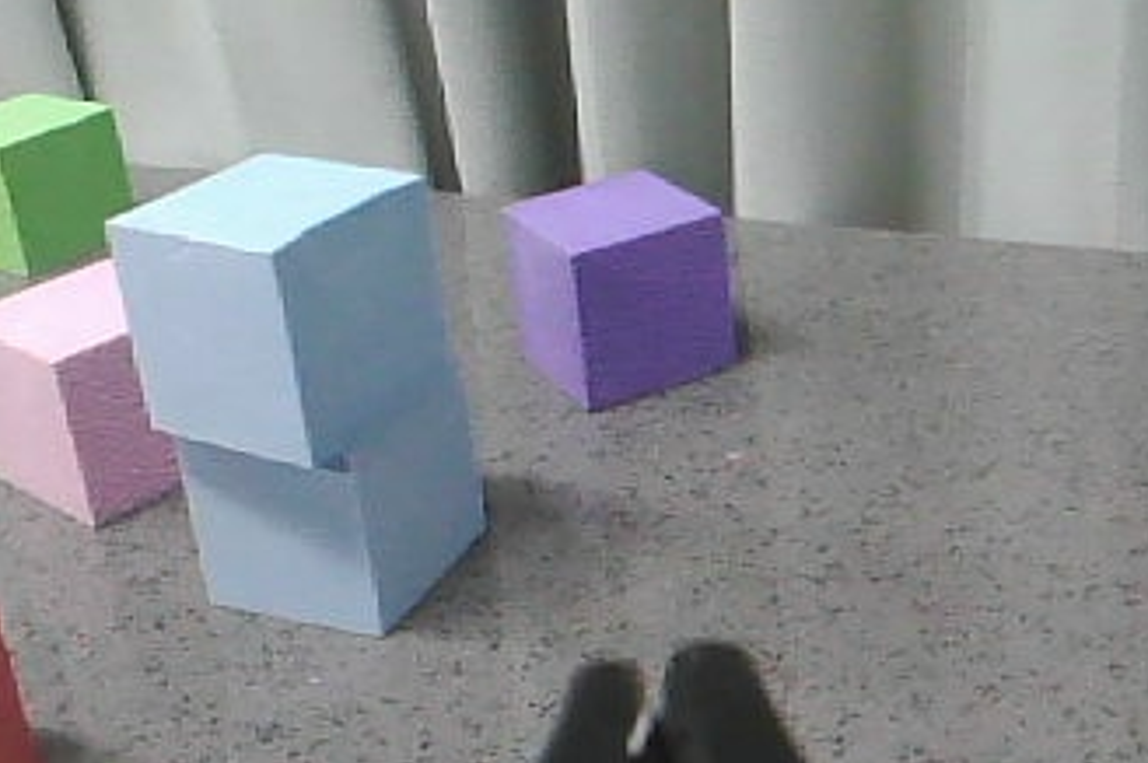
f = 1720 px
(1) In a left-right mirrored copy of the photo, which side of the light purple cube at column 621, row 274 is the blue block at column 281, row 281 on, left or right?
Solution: right
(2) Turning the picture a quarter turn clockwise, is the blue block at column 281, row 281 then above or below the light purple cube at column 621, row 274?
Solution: above
